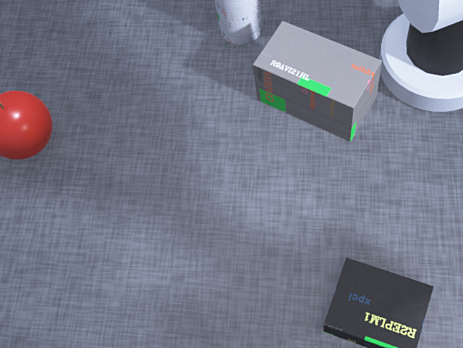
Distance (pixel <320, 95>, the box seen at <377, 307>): 23 cm
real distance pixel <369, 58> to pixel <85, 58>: 36 cm
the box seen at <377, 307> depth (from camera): 63 cm
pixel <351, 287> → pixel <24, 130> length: 39 cm
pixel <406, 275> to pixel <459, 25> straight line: 26 cm
